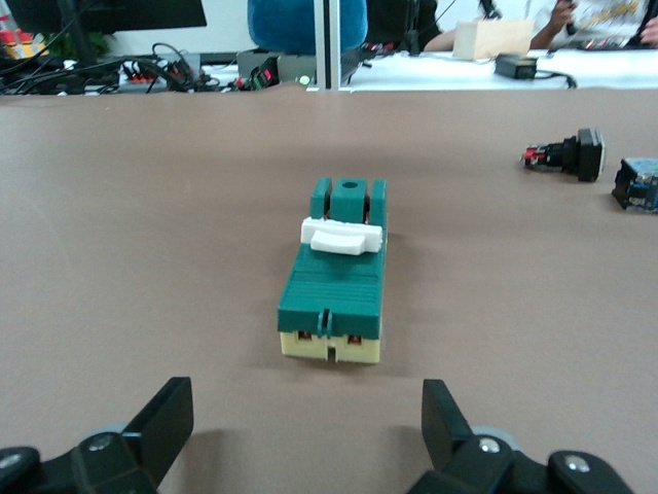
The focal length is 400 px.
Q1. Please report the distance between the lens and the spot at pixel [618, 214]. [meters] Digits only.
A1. 0.290

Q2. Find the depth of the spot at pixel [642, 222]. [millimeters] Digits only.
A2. 278

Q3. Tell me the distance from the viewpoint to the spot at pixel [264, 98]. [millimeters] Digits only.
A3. 677

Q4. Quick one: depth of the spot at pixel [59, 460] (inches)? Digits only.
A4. 4.2

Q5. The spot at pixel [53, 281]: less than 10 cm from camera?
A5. no

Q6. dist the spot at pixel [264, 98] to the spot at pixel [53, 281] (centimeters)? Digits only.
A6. 52.5

